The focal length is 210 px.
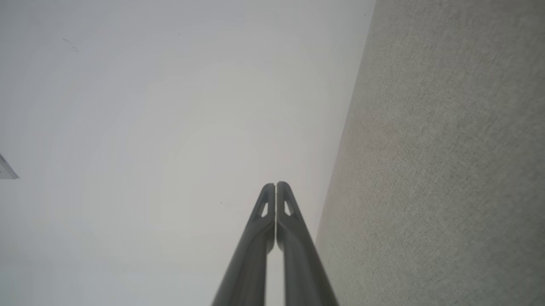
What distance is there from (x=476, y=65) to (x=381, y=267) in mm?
218

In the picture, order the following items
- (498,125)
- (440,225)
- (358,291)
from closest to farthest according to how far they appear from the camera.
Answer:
1. (498,125)
2. (440,225)
3. (358,291)

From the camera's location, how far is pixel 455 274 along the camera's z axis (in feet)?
0.475

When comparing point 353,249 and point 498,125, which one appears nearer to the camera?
point 498,125

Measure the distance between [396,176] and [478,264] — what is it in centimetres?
9.8

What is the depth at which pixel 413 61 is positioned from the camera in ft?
0.649

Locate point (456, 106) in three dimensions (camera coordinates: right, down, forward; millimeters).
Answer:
(134, -33, 149)

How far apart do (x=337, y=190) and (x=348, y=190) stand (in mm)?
65

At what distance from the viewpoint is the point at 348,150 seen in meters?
0.357

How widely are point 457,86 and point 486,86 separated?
0.075ft

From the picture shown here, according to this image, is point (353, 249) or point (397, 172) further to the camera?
point (353, 249)

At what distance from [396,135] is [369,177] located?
7.4cm

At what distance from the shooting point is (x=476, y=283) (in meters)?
0.130

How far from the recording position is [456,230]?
0.146 meters

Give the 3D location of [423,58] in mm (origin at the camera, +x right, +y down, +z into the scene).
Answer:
(136, -83, 184)

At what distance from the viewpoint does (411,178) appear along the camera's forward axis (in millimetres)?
193

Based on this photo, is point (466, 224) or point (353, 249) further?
point (353, 249)

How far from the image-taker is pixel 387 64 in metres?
0.248

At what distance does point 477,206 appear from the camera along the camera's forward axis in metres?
0.132

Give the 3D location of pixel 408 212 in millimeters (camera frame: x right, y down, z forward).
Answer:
(128, 57, 195)

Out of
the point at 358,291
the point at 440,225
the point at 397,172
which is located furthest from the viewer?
the point at 358,291

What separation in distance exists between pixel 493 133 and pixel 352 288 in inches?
11.49

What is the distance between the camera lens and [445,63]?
15.9 centimetres
